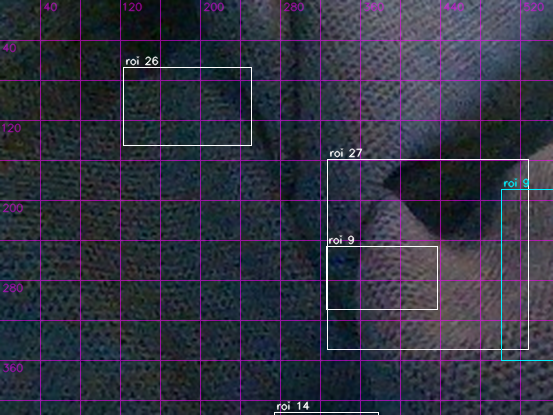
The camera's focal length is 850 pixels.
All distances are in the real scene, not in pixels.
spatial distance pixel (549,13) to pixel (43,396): 8 cm
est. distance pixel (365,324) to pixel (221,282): 2 cm
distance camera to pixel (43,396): 9 cm
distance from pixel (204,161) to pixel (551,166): 4 cm
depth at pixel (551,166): 9 cm
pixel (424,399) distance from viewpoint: 7 cm
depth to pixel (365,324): 8 cm
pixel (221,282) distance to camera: 10 cm
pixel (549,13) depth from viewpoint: 11 cm
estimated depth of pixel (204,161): 10 cm
